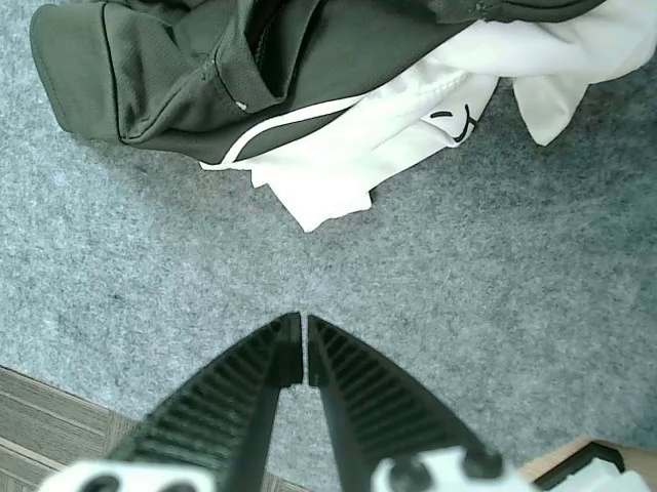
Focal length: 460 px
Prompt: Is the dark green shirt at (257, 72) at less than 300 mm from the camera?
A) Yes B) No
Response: A

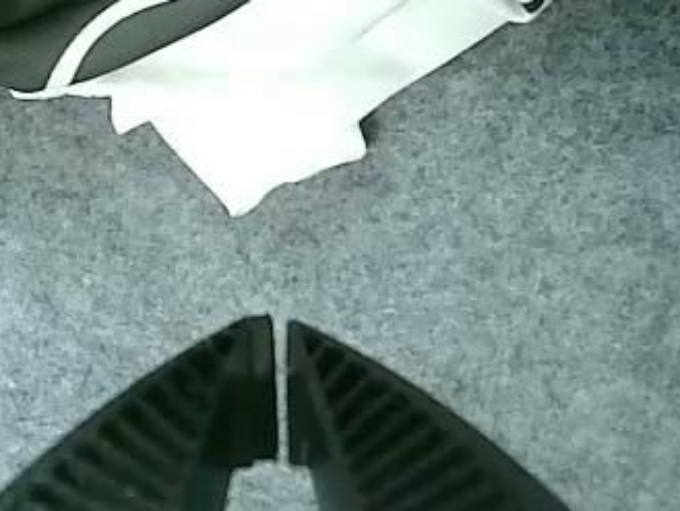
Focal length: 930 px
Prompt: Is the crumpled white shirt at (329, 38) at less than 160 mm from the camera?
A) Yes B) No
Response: B

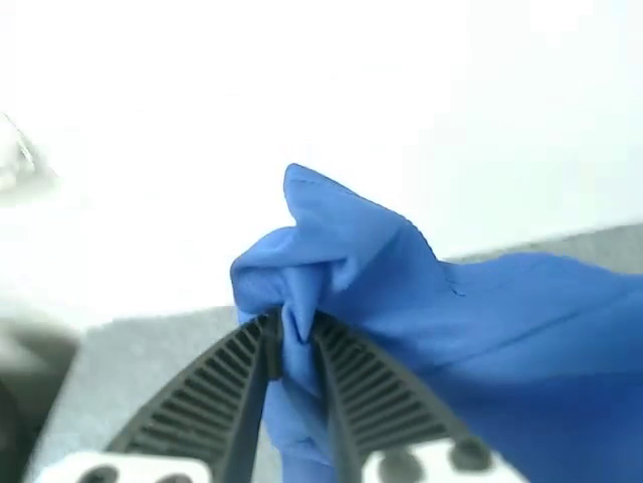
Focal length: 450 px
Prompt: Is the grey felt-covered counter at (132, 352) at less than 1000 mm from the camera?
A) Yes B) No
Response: A

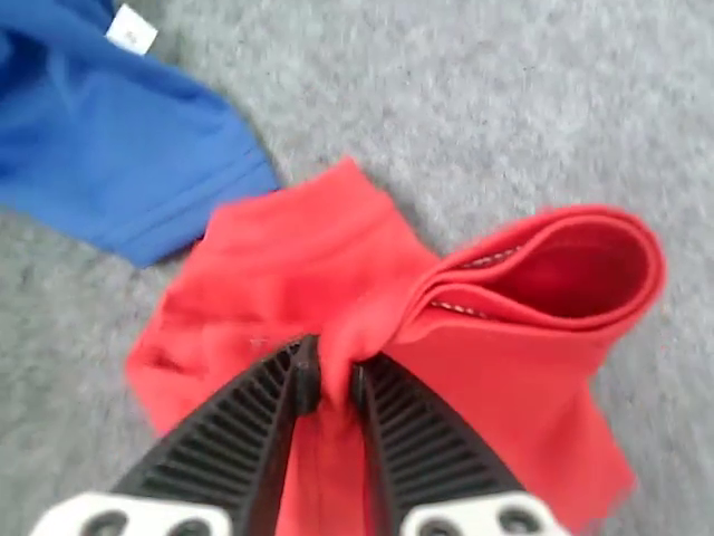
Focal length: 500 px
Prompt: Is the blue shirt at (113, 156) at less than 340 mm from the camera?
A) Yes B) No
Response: A

